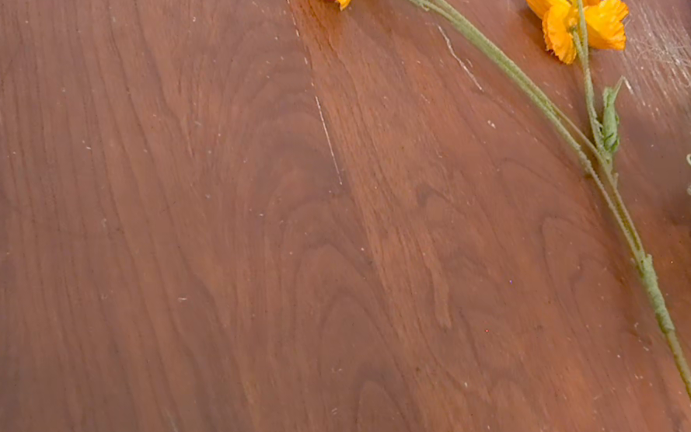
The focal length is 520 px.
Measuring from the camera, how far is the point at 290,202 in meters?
0.261

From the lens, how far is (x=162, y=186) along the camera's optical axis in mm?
253

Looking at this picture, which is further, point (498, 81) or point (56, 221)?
point (498, 81)

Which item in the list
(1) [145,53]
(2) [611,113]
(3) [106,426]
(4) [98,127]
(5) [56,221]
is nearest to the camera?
(3) [106,426]

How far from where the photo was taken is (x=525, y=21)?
377mm

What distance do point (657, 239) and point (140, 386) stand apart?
28.7 cm

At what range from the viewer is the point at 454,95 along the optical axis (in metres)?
0.321

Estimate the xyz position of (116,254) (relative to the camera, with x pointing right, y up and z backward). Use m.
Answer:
(-0.086, -0.016, -0.233)

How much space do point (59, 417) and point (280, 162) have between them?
13.1cm

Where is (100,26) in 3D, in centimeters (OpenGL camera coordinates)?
(-11.0, 8.2, -29.2)

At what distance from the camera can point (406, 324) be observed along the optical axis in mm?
238

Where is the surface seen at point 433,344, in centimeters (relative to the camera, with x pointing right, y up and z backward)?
(4.1, -5.6, -23.5)

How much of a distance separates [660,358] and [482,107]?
0.575 feet

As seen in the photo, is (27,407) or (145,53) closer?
(27,407)

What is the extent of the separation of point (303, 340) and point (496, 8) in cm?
27.3

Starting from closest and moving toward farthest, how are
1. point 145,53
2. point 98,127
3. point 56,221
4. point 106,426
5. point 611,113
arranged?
point 106,426 < point 56,221 < point 98,127 < point 145,53 < point 611,113

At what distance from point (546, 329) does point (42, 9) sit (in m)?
0.277

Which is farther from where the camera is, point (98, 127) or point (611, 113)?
point (611, 113)

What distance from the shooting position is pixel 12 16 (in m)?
0.285

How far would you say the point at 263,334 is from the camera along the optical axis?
0.225 metres

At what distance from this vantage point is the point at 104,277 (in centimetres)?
22.7

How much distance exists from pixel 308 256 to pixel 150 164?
7.6 cm

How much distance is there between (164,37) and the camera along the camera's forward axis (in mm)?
297
